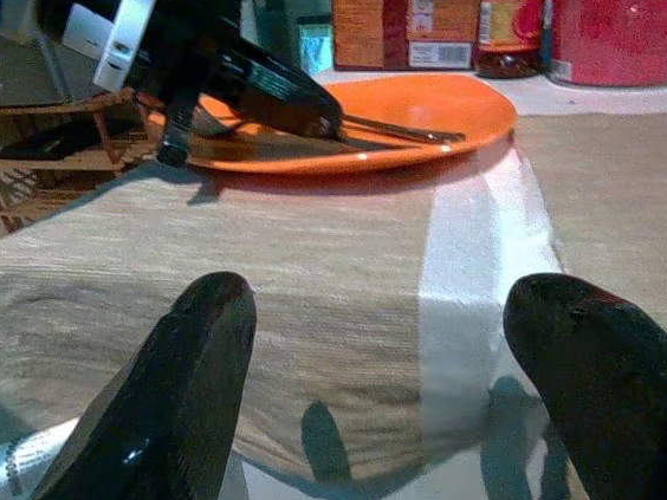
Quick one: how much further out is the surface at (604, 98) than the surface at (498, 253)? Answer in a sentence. The range offset of the surface at (604, 98) beyond the surface at (498, 253) is 20 centimetres.
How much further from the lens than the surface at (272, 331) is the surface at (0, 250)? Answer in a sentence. The additional distance from the camera to the surface at (0, 250), beyond the surface at (272, 331), is 4 centimetres.
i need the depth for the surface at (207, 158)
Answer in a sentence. The surface at (207, 158) appears at a camera distance of 24 centimetres.
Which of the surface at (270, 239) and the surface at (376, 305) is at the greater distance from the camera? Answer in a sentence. Comparing how far the surface at (270, 239) and the surface at (376, 305) are from the camera, the farther is the surface at (270, 239).
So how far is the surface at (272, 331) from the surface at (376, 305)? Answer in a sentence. Measured in 3D, the distance from the surface at (272, 331) to the surface at (376, 305) is 4 centimetres.
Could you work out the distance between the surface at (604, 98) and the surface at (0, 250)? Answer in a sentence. The distance separating the surface at (604, 98) and the surface at (0, 250) is roughly 40 centimetres.
